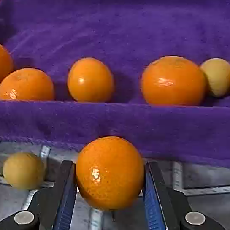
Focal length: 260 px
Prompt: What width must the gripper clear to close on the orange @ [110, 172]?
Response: 0.029 m

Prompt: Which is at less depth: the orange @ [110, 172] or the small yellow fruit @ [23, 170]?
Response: The orange

